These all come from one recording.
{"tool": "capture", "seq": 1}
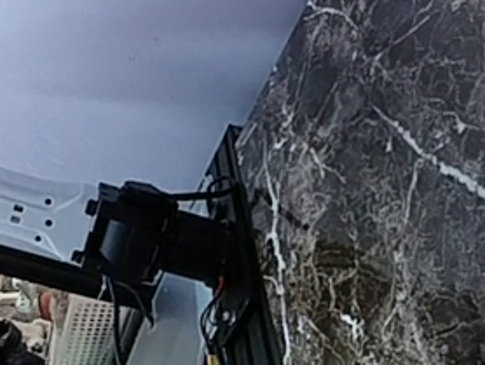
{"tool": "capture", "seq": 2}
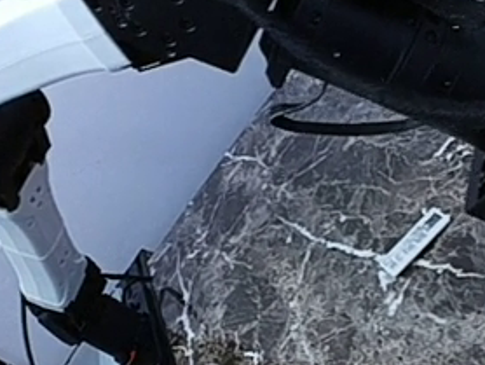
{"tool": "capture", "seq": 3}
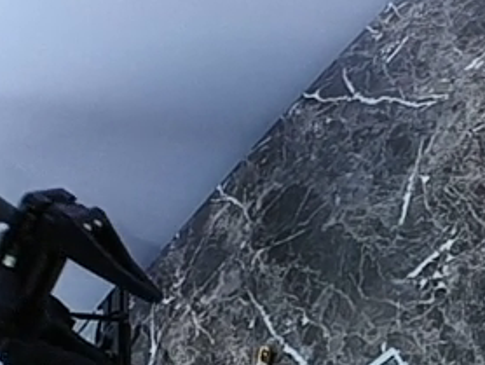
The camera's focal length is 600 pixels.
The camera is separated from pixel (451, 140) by 44 centimetres.
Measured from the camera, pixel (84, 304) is 84 centimetres away.
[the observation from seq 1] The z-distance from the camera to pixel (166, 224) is 55 centimetres.
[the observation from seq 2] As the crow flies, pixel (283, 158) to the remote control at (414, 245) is 29 centimetres.
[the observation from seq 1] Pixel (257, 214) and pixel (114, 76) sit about 26 centimetres from each other.
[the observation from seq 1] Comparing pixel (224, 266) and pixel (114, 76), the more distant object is pixel (114, 76).
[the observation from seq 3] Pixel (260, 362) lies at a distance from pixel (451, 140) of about 23 centimetres.
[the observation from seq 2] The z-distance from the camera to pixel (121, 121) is 82 centimetres.
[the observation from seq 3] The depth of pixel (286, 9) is 76 centimetres.
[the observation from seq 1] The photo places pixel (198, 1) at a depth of 66 centimetres.
